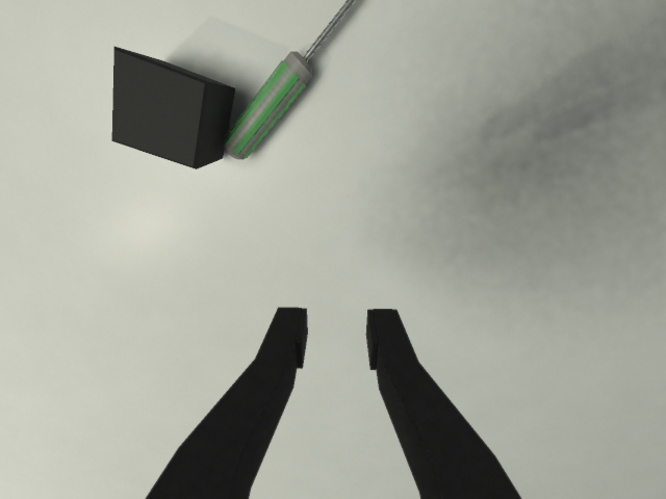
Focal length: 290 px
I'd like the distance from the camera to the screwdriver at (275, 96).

Somewhere near 18.6 cm.

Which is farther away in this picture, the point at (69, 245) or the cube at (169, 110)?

My answer is the point at (69, 245).

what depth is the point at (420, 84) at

About 19.9 cm.

